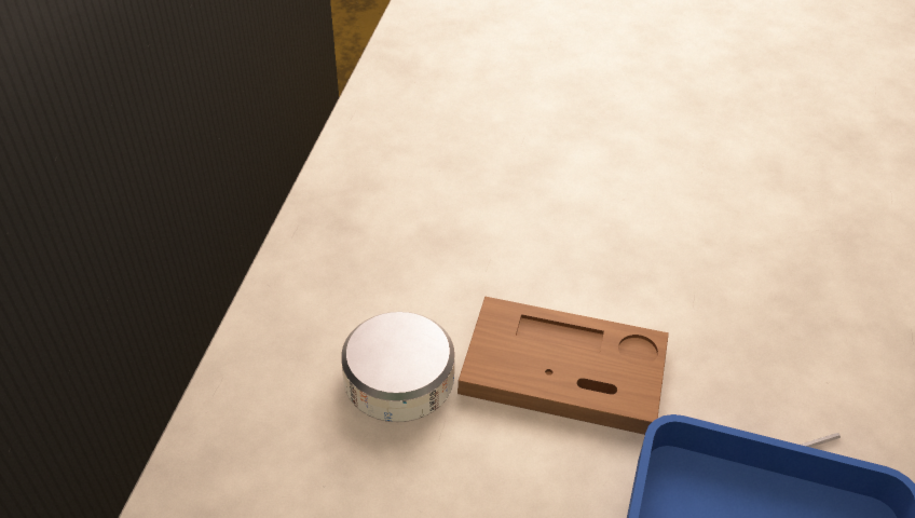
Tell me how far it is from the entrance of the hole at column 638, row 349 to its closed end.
4 millimeters.
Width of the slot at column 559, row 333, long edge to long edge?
23 millimeters.
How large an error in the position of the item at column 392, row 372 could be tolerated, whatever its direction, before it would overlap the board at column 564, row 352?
5 millimeters.
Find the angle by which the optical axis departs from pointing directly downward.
44°.
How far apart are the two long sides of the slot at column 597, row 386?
10 millimeters.
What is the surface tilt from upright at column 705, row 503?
90°.
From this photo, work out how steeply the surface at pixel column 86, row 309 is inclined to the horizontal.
90°.
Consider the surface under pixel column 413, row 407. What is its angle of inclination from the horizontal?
90°.
